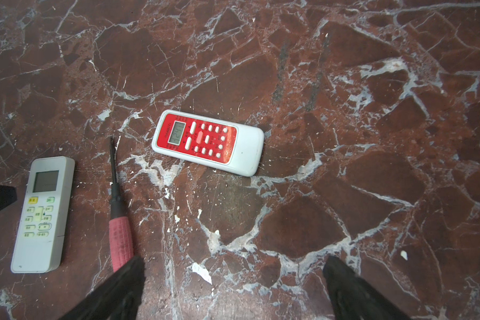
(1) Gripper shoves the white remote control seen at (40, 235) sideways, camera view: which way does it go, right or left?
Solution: left
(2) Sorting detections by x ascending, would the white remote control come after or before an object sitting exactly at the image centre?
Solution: before
